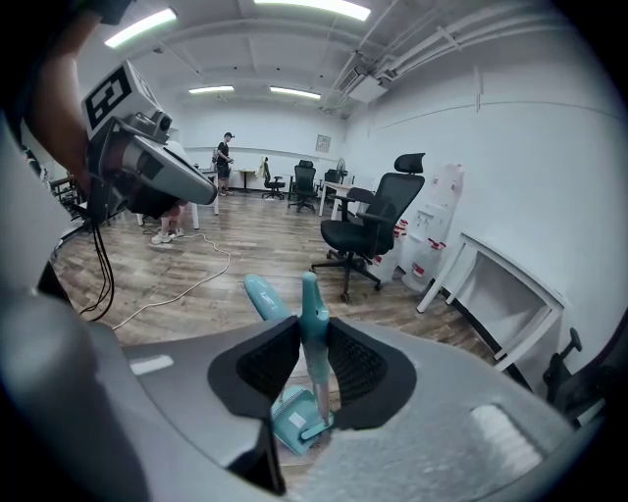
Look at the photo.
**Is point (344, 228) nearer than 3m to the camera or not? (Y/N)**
Y

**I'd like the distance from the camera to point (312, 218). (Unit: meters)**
2.85m

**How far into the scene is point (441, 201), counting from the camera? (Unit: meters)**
1.21m

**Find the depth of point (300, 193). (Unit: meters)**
2.99m

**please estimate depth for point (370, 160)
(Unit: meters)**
2.76m

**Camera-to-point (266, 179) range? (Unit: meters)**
3.73m

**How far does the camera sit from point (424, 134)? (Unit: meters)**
1.43m

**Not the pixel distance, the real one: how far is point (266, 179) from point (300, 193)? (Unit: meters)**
1.44m

